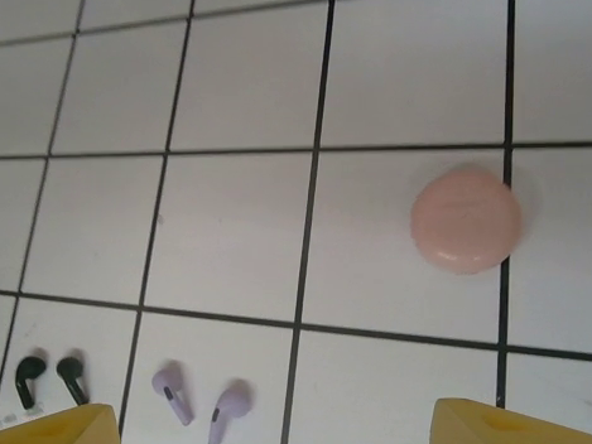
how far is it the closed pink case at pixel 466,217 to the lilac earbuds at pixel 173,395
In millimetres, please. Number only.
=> 176
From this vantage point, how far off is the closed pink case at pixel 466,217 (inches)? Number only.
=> 9.3
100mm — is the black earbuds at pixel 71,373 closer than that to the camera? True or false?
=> false
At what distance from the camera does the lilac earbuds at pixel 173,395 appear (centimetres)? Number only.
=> 26.3
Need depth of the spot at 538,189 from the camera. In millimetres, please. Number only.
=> 249
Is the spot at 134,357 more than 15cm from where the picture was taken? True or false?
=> true
